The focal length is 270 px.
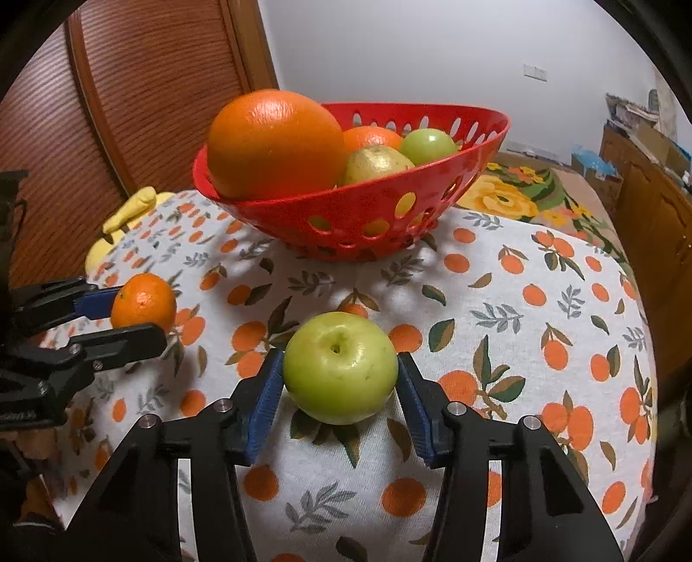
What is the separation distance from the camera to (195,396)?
0.147m

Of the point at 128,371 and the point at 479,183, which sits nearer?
the point at 128,371

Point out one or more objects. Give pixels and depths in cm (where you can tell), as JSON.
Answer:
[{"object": "yellowish fruit", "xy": [379, 164], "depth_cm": 14.8}, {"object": "green apple", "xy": [341, 368], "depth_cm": 9.5}, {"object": "orange-print cloth", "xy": [541, 346], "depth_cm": 13.0}, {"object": "orange", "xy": [144, 304], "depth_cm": 10.6}, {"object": "wooden louvred door", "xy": [143, 86]}]

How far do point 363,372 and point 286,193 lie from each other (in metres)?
0.091

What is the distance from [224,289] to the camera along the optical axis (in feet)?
0.696

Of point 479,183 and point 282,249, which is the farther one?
point 479,183

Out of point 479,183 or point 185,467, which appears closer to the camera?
point 185,467

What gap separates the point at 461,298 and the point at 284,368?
0.125 metres

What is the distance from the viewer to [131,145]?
58.5 centimetres

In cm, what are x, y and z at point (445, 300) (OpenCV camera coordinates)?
(7.1, 0.9, 16.9)

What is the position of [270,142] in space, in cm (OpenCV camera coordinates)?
(-3.1, -6.6, 10.6)

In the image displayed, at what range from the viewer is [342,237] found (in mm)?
147

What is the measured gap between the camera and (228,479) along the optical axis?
0.049m

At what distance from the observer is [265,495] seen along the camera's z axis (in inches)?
4.04

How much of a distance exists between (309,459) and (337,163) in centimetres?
15.9

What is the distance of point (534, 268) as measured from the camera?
17.2 centimetres

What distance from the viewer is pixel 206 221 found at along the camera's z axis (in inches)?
12.01

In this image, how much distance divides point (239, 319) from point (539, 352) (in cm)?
20.9
